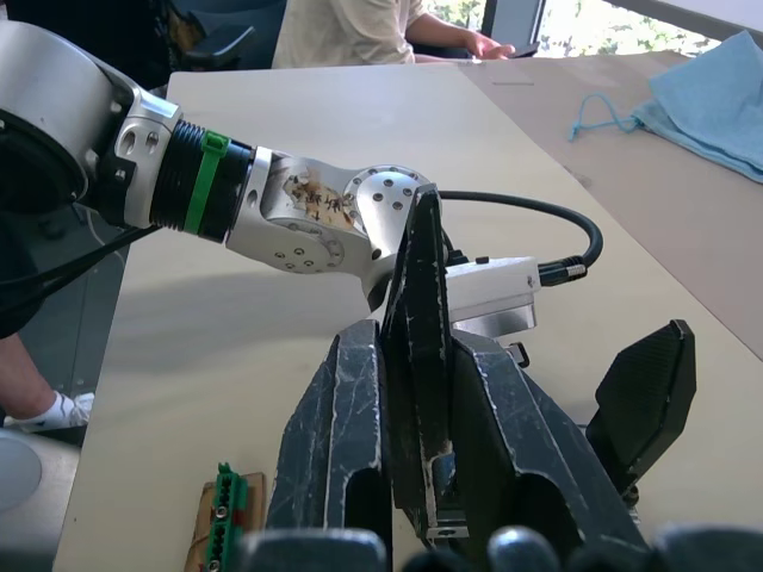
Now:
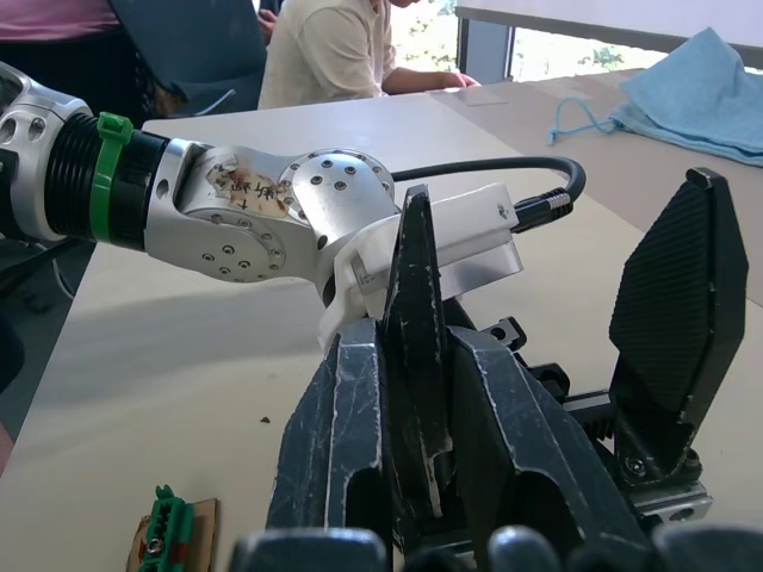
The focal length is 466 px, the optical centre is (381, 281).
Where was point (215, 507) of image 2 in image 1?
[261, 480]
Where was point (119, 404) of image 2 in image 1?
[177, 379]
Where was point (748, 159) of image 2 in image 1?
[756, 176]
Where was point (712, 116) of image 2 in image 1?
[731, 126]
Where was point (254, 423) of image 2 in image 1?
hidden
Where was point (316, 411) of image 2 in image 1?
on the gripper
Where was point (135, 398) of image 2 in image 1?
[189, 375]
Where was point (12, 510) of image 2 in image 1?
[100, 465]
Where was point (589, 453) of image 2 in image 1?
on the gripper
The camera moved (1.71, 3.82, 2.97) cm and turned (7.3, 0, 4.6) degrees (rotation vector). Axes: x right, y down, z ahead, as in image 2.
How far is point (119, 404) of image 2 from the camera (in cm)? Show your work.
Same point in image 1: (177, 379)
Lens distortion: small
With the camera's turn undone = (177, 379) rotated by (-7.3, 0, -4.6) degrees = (180, 460)
Parallax in x = 180 − 119 = 61 px
Pixels from centre = 180 − 381 = -201 px
Depth = (focal length × move right − pixels from centre × move ahead) / parallax = (466 × 1.71 − (-201) × 2.97) / 61 = (796.86 − (-596.97)) / 61 = 1393.83 / 61 = 22.8 cm
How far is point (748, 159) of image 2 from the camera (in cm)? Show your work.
Same point in image 1: (756, 176)
Lens distortion: too large to triangulate
Depth ≈ 40.3 cm
